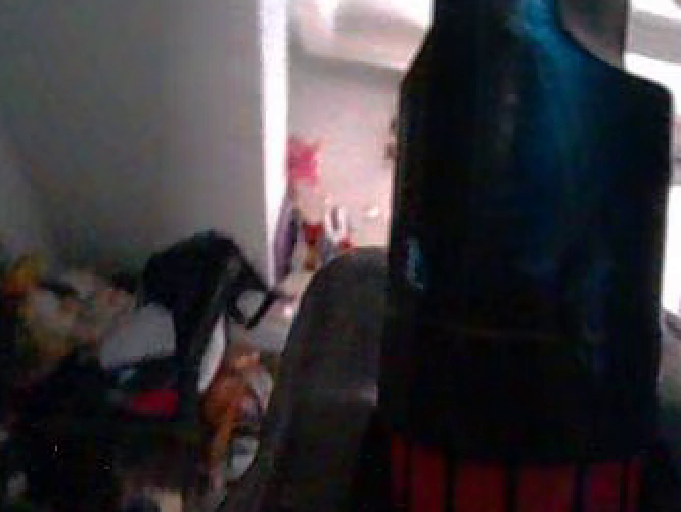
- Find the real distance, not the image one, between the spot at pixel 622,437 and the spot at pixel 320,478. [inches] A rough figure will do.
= 1
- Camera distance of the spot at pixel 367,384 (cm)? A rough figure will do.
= 7
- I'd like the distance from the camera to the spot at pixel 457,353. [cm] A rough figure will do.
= 6
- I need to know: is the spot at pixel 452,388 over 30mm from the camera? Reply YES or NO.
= YES
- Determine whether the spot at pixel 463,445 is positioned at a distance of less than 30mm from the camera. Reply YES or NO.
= NO
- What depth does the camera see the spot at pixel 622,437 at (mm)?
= 59
